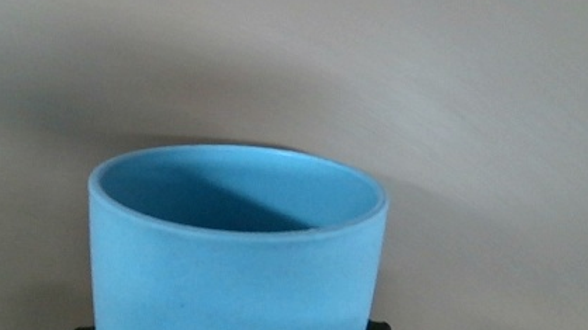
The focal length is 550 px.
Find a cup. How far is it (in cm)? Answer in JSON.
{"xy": [234, 253], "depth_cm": 11.2}
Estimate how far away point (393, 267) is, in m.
0.179
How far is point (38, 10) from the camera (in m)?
0.172
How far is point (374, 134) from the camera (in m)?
0.175
